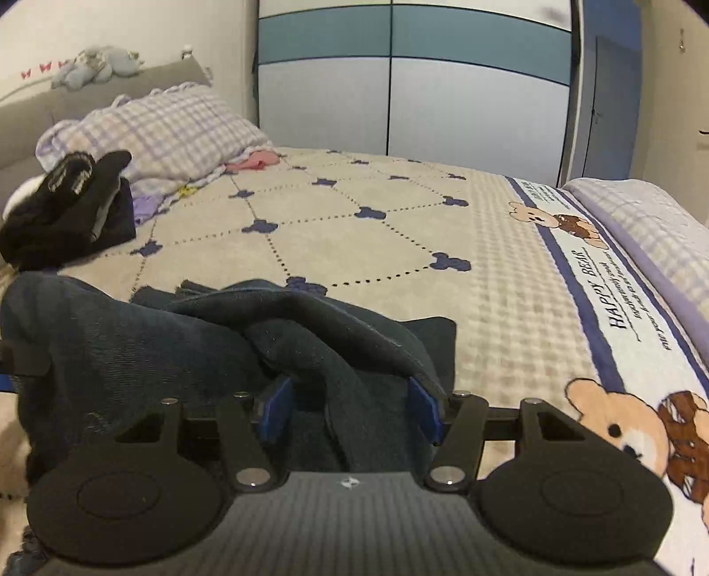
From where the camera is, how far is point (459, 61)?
116.0 centimetres

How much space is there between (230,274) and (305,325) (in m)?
0.276

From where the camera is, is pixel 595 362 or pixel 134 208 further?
pixel 134 208

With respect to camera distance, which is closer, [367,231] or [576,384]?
[576,384]

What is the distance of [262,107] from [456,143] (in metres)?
1.074

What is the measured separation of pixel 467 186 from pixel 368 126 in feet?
3.012

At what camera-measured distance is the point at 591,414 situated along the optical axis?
0.712 ft

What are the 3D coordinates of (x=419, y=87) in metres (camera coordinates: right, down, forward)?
(0.331, -1.013, 1.296)

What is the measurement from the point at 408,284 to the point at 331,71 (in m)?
1.522

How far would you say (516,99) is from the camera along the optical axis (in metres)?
1.168

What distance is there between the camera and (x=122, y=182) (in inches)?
21.42

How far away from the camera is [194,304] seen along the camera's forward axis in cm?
17.9

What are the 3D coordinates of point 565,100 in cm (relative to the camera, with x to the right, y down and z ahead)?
(100.6, -93.5, 107.6)

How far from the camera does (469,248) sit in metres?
0.491

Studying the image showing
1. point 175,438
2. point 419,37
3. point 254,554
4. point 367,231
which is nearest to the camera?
point 254,554

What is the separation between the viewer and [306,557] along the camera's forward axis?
1.49 inches

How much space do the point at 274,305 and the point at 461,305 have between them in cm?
24.7

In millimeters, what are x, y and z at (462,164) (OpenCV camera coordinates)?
(543, -661, 1425)

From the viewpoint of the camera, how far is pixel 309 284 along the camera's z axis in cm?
38.8

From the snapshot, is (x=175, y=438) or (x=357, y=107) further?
(x=357, y=107)

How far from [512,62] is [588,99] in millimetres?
2131

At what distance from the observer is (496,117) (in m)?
1.246

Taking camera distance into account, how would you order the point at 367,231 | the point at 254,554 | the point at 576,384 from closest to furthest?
1. the point at 254,554
2. the point at 576,384
3. the point at 367,231
